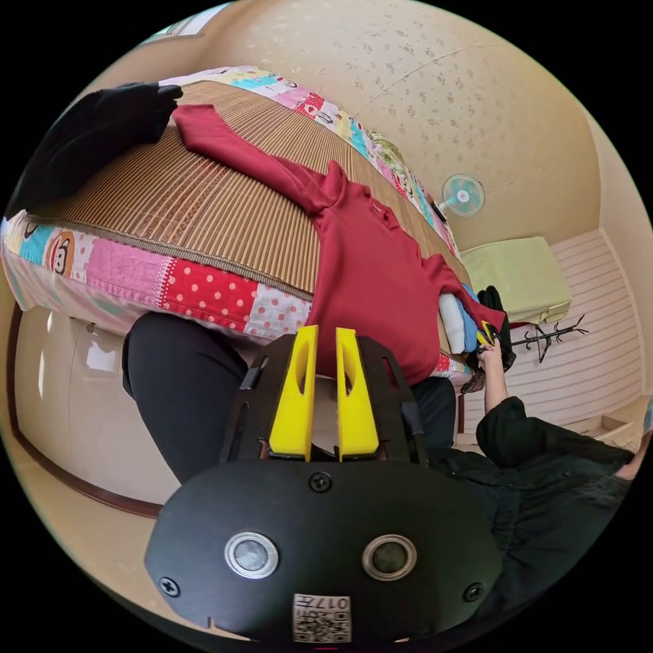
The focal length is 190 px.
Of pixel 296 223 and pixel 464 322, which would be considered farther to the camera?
pixel 464 322

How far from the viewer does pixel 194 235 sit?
19.4 centimetres

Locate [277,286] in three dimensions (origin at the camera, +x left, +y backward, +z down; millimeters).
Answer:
(72, -252, -61)

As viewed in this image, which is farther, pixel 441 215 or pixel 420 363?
pixel 441 215

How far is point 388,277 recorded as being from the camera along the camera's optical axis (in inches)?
17.04

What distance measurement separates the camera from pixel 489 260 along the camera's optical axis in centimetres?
177.6

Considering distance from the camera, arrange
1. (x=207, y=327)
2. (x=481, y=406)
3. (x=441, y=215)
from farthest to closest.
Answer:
(x=481, y=406) > (x=441, y=215) > (x=207, y=327)

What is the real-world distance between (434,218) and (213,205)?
4.988ft

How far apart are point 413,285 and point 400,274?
0.068 metres

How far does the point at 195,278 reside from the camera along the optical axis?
0.630ft

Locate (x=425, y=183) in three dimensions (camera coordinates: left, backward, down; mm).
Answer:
(-873, -1305, -1350)

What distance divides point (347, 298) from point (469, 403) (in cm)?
290.6

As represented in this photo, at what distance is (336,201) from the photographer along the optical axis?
1.201 ft

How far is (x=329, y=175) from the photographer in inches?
14.96

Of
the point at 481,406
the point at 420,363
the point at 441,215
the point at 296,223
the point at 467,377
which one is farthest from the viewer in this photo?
the point at 481,406

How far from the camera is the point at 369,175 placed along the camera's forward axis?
2.082 feet

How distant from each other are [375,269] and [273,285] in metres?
0.250

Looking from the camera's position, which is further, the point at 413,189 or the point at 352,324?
the point at 413,189

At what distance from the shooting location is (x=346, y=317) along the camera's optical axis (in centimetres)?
32.7

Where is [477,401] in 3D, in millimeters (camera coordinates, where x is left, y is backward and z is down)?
(-2063, -2102, 982)

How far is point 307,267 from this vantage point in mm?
302

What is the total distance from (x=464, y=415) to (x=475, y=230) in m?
2.470

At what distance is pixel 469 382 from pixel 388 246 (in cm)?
93.4
